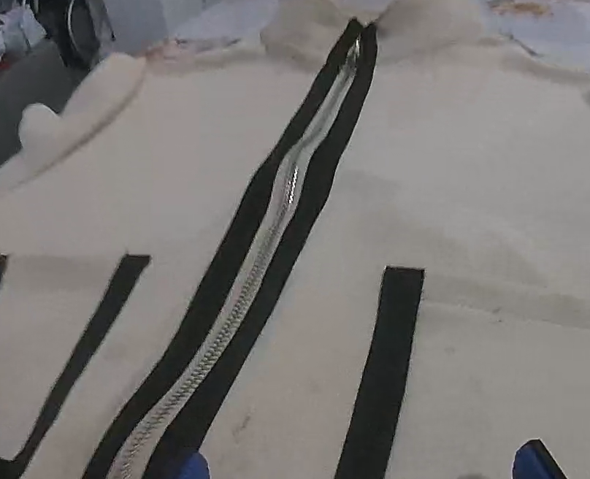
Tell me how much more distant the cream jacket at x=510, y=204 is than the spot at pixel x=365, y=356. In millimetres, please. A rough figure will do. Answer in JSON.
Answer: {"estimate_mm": 43}
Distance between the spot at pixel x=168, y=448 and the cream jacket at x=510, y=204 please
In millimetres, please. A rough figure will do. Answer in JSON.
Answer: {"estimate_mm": 179}
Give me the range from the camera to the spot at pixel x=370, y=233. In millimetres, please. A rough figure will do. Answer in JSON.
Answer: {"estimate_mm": 195}
